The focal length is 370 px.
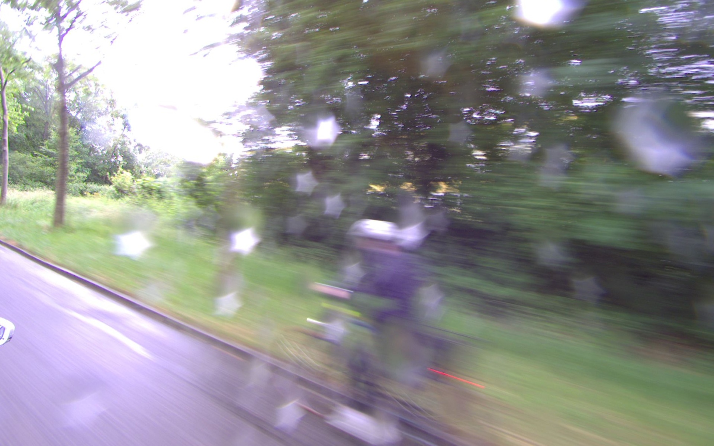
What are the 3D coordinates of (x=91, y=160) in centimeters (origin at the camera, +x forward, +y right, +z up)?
(3915, -2847, 750)

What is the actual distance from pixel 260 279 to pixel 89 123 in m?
44.2

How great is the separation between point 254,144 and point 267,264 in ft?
12.9

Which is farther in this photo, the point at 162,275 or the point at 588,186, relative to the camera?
the point at 162,275

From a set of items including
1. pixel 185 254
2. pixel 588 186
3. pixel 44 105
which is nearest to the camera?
pixel 588 186

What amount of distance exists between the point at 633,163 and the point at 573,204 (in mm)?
1201

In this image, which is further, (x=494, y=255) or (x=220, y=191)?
(x=220, y=191)

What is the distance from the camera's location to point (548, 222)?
21.5ft

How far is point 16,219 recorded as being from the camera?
552 inches

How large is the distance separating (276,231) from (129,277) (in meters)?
5.08

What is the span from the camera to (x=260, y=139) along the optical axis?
10758 mm

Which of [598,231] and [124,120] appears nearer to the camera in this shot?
[598,231]

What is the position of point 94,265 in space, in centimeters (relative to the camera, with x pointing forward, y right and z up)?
(771, -556, -66)

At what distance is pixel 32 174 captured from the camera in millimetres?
31237

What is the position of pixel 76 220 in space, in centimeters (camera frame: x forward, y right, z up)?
(1346, -1036, 45)

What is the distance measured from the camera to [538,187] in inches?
302

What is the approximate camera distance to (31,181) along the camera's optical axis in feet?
96.3

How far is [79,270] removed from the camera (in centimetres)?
742

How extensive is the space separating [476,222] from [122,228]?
491 inches

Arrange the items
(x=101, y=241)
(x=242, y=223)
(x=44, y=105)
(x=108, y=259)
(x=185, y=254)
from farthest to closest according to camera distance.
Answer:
(x=44, y=105)
(x=242, y=223)
(x=101, y=241)
(x=185, y=254)
(x=108, y=259)

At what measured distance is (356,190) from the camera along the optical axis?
8862 mm

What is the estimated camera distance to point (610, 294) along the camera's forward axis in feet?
25.4

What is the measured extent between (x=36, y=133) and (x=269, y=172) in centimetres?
4253
